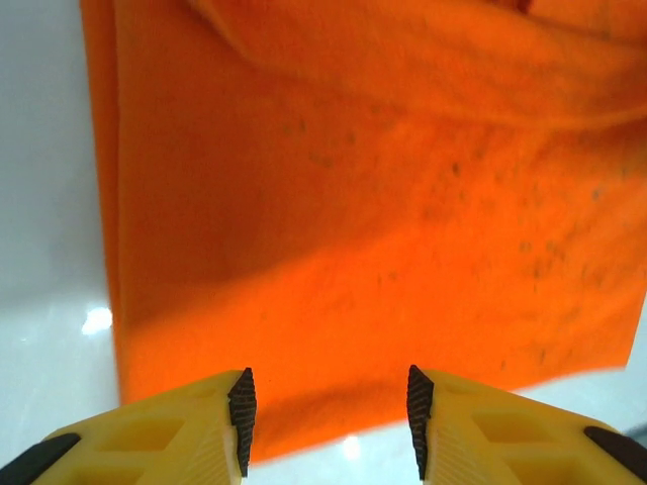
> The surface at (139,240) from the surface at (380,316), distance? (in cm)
8.7
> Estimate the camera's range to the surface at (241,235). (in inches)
4.6
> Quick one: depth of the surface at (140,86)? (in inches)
3.8
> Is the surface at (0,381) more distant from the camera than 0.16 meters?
no
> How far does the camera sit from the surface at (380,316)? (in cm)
14.9
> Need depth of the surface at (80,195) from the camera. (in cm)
10.5
